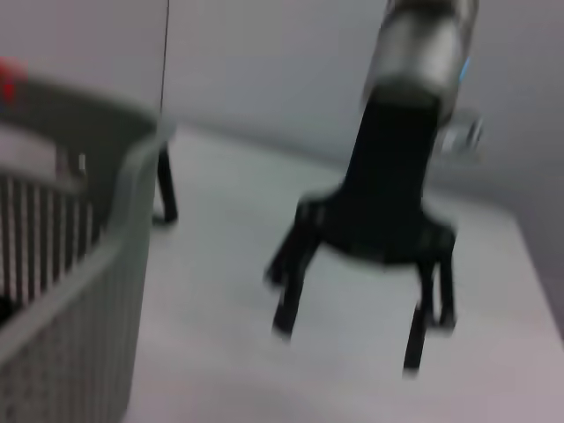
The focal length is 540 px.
Operator: Relative to the camera, is point (35, 342) farther off than point (41, 30)? (yes/no)
Robot: no
Operator: From point (35, 342), how far is point (221, 276), in centimeters?
Robot: approximately 32.2 centimetres
Operator: Taking point (380, 93) as the reference, how far behind it is point (303, 315) in depth, in centimeters?
Robot: approximately 15.0 centimetres
Operator: quick q: point (221, 276) under 80 centimetres from the cam? (yes/no)
Robot: yes
Operator: What depth does the camera see point (118, 164) at, in centimeters?
Robot: approximately 33.0 centimetres
Operator: Can you tell how far point (362, 233) is from the camera, in centimeters?
Robot: approximately 31.5 centimetres
